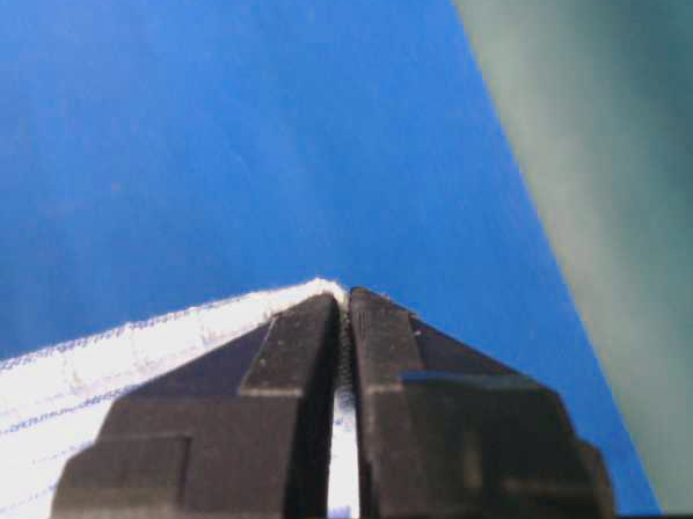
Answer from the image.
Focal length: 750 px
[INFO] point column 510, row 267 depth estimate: 307 millimeters
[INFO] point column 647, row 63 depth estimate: 353 millimeters
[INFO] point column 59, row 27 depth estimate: 313 millimeters
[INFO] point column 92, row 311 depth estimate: 274 millimeters
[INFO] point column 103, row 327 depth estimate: 273 millimeters
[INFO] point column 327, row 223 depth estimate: 301 millimeters
